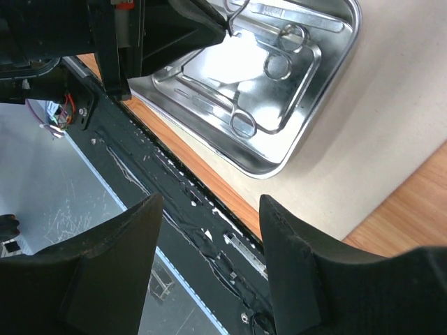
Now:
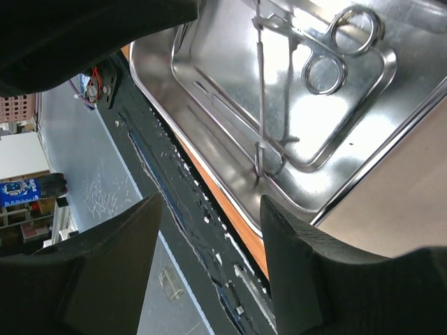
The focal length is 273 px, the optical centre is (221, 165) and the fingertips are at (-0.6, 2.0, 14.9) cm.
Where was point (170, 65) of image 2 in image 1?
[152, 80]
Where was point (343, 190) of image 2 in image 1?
[297, 140]
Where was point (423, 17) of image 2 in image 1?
[330, 25]
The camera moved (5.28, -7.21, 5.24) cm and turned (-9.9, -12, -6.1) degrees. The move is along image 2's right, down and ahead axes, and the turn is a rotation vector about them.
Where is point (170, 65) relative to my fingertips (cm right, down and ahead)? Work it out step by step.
Same point in image 1: (152, 80)
Lens distortion: small
Corrected for the turn = (152, 80) rotated by (9.9, 12, 6.1) degrees = (220, 24)
Disparity in x = 220 − 170 = 50 px
Pixels from centre = 220 − 221 = -1 px
Depth = (focal length × move right − pixels from centre × move ahead) / disparity = (273 × 5.28 − (-1) × 5.24) / 50 = (1441.44 − (-5.24)) / 50 = 1446.68 / 50 = 28.9 cm
Right of the camera = (x − centre x) × depth / focal length = (170 − 221) × 28.9 / 273 = -5.4 cm
Down from the camera = (y − centre y) × depth / focal length = (65 − 165) × 28.9 / 273 = -10.6 cm
Offset = (right, down, depth) − fingertips = (-5.4, -10.6, 28.9) − (-0.6, 2.0, 14.9) = (-4.8, -12.6, 14.0) cm
Between the fingers? no
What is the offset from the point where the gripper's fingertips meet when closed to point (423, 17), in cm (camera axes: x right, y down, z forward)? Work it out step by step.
Same point in image 1: (330, 25)
Lens distortion: small
Corrected for the turn = (330, 25) rotated by (9.9, 12, 6.1) degrees = (445, -46)
Disparity in y = -46 − 17 = -63 px
Pixels from centre = -46 − 165 = -211 px
Depth = (focal length × move down − pixels from centre × move ahead) / disparity = (273 × (-7.21) − (-211) × 5.24) / (-63) = (-1968.33 − (-1105.64)) / (-63) = -862.69 / (-63) = 13.7 cm
Right of the camera ≈ 10.3 cm
Down from the camera ≈ -7.5 cm
Offset = (right, down, depth) − fingertips = (10.3, -7.5, 13.7) − (-0.6, 2.0, 14.9) = (10.9, -9.5, -1.2) cm
Between the fingers? no
